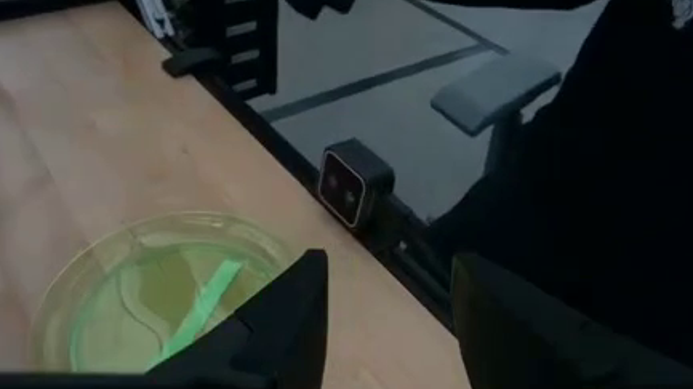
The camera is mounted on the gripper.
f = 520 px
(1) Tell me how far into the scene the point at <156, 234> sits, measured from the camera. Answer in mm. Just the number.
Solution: 353
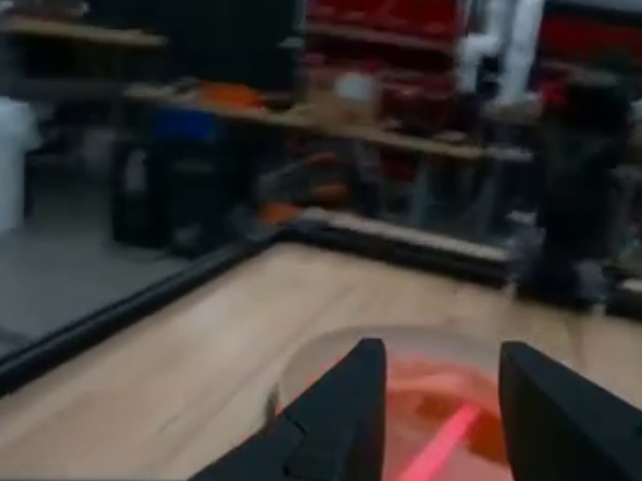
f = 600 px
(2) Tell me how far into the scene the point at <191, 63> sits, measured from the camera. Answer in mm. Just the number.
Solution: 3957
